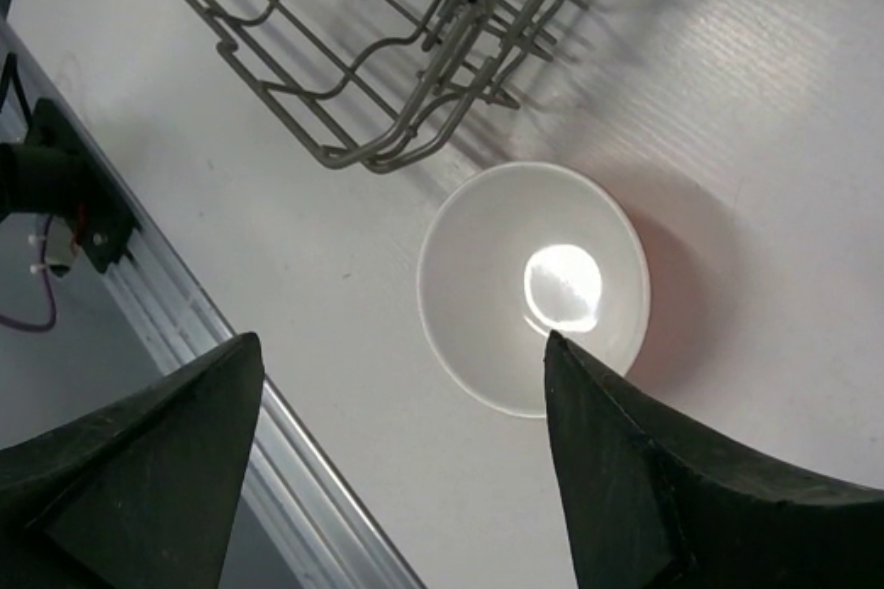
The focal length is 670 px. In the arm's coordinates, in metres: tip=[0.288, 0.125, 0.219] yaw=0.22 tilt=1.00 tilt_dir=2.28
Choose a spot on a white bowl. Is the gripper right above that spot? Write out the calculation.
White bowl: at (533, 253)
Spot straight below the gripper: (640, 303)
Gap right in the image ≈ -0.074 m
Gap up in the image ≈ 0.020 m
Image right, in the arm's axes = (cos(yaw), sin(yaw)) = (cos(0.22), sin(0.22)) = (0.976, 0.218)
Image up, in the arm's axes = (-sin(yaw), cos(yaw)) = (-0.218, 0.976)
Move = gap right · image right + gap up · image up = -0.074 · (0.976, 0.218) + 0.020 · (-0.218, 0.976) = (-0.077, 0.003) m
Target = tip + move = (0.288, 0.125) + (-0.077, 0.003) = (0.211, 0.128) m
Distance to move = √((-0.077)² + 0.003²) = 0.077 m
Lined up (within 0.02 m)? 0.077 ≥ 0.02, so no
